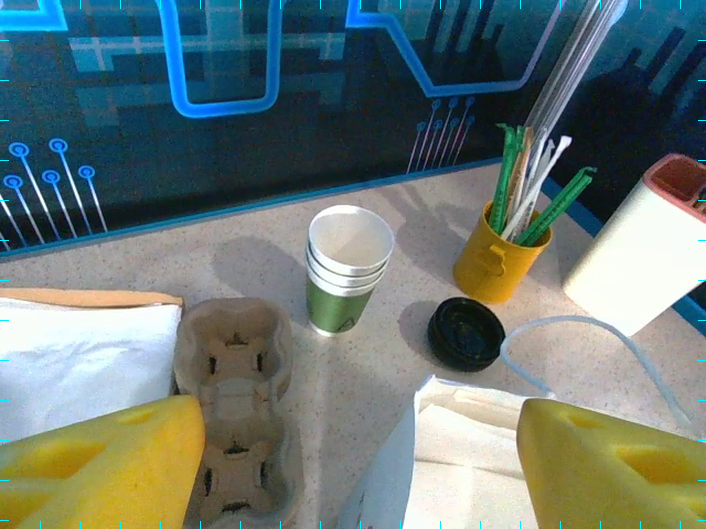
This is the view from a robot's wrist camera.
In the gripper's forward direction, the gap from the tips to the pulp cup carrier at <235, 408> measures 20 centimeters.
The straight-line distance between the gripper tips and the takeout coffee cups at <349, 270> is 32 centimeters.
